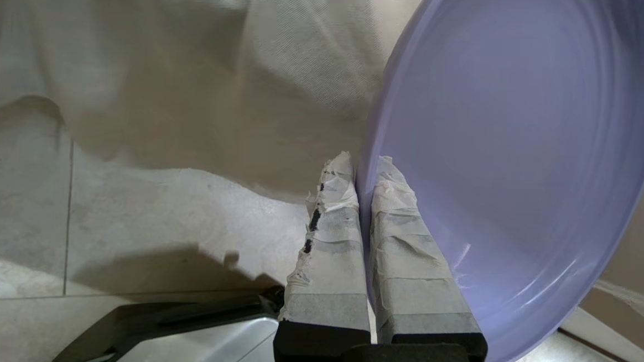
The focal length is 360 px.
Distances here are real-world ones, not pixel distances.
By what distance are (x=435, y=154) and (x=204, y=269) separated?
57.3 cm

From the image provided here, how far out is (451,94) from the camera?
0.157m

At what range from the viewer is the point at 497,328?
0.611 feet

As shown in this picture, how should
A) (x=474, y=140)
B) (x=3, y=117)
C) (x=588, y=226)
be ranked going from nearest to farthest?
1. (x=474, y=140)
2. (x=588, y=226)
3. (x=3, y=117)

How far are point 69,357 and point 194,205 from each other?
0.883 feet

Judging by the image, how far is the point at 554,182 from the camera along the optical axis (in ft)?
0.631

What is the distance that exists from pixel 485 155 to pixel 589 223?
0.081 m

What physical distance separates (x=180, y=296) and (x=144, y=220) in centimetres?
14.9

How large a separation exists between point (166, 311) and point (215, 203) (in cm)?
22.2

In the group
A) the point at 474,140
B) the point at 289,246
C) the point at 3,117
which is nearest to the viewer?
the point at 474,140

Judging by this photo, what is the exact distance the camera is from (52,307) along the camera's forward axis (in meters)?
0.566

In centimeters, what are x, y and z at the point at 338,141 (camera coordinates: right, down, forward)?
(1.1, -2.5, 23.4)

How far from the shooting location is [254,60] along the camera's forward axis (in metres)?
0.194

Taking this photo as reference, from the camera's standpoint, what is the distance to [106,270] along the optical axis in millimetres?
588

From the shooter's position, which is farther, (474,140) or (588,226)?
(588,226)

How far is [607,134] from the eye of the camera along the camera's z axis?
18.6 cm

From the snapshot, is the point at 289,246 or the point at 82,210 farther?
the point at 289,246

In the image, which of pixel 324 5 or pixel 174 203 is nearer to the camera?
pixel 324 5

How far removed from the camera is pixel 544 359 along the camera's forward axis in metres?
1.035

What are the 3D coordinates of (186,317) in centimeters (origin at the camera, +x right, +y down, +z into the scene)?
(-16.3, 16.6, 43.6)

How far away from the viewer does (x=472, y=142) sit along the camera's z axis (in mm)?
170

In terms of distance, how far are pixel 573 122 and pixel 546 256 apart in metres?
0.075

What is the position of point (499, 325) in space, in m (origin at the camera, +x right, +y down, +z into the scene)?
(0.095, 0.077, 0.187)
